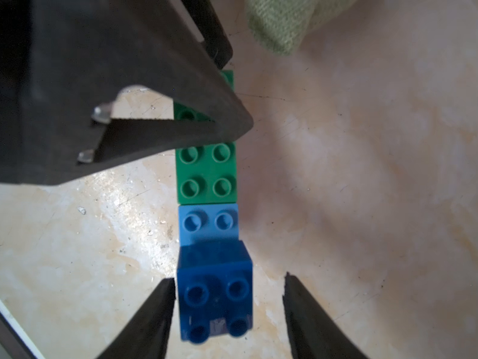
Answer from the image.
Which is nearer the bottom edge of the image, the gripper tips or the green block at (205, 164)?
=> the gripper tips
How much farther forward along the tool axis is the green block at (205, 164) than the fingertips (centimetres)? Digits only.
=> 3.7
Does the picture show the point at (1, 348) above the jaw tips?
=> no
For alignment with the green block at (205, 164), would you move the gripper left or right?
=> left
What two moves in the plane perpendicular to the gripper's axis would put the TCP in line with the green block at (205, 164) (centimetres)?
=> left: 1.2 / up: 4.6
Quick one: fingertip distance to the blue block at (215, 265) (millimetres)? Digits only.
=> 17
